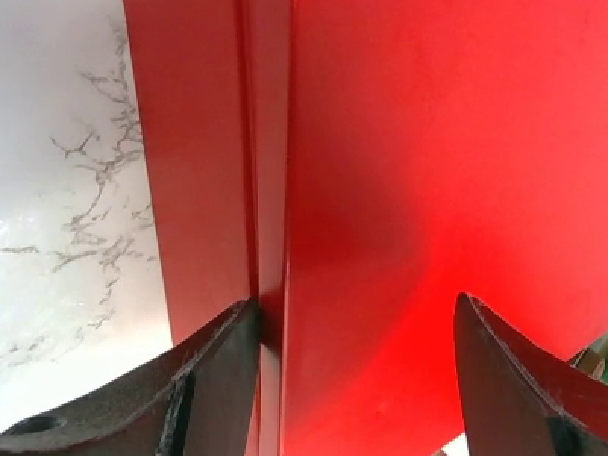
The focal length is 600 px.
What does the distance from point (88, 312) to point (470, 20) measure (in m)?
0.14

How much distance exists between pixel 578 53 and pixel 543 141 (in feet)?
0.09

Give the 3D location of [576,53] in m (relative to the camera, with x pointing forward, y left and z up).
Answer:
(0.162, -0.077, 0.049)

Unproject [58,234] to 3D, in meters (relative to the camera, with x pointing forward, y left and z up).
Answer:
(0.172, 0.068, -0.002)

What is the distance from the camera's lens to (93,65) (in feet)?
0.53

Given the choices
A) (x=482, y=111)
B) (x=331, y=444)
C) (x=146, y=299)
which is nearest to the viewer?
(x=482, y=111)

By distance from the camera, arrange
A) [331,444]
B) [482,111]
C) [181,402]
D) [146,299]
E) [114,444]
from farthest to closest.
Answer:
[146,299]
[331,444]
[482,111]
[181,402]
[114,444]

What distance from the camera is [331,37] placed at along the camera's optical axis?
109 millimetres

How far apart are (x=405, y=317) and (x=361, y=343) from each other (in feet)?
0.05

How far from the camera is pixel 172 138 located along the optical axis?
0.16 m

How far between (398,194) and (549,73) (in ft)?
0.19

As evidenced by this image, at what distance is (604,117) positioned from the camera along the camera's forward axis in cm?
18.8

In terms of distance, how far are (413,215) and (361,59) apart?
46 mm

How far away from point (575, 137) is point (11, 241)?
16.7cm

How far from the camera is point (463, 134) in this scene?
0.14 metres

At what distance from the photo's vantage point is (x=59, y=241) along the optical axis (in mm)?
174

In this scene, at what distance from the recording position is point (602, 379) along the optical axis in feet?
1.87

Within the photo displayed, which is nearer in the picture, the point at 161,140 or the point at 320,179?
the point at 320,179

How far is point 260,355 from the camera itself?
5.90 inches

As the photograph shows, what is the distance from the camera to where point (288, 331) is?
0.14 meters

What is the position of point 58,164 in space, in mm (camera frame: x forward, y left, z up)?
(165, 65, 17)

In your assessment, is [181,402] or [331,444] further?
[331,444]

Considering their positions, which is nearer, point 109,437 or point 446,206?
point 109,437
